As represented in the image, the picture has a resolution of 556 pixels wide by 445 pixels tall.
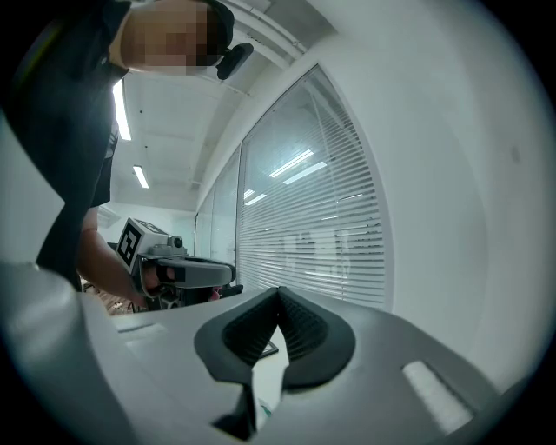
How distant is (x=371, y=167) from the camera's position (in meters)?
0.402

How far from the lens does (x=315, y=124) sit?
2.022 feet

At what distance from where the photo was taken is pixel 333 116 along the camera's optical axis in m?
0.534

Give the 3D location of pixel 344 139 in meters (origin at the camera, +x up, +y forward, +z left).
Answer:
(0.361, 0.491, -0.292)

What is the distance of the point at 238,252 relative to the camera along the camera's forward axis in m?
1.150

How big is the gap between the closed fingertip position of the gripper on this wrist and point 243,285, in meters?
1.092

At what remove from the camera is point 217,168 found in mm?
2208

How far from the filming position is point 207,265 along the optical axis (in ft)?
0.451

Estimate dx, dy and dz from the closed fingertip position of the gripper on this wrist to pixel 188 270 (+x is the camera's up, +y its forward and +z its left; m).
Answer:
(-0.005, 0.024, 0.097)

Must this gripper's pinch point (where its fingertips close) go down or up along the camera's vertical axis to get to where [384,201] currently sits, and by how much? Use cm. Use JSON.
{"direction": "up", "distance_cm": 11.9}

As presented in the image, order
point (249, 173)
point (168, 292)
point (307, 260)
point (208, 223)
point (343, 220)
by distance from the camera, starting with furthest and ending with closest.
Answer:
point (208, 223)
point (249, 173)
point (307, 260)
point (343, 220)
point (168, 292)

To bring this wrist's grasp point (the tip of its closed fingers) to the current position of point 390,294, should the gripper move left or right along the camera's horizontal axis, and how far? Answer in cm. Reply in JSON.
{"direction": "right", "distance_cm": 36.2}

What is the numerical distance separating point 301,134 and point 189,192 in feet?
16.964

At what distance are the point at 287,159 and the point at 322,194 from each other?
14.41 inches

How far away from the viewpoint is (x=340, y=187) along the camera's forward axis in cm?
49.6

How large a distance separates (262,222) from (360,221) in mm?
622

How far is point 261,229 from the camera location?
35.25 inches

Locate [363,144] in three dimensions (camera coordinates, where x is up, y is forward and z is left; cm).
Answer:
(30.2, 42.3, -33.6)

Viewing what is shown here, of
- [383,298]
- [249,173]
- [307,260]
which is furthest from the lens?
[249,173]

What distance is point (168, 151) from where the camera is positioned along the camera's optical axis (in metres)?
2.567

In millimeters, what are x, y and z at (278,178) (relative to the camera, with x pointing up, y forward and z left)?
(272, 817, 0)

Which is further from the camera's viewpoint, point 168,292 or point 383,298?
point 383,298

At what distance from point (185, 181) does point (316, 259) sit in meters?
5.129

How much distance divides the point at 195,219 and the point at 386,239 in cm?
532.7

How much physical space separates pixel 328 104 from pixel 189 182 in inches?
194.15

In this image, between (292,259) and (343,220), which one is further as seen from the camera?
(292,259)
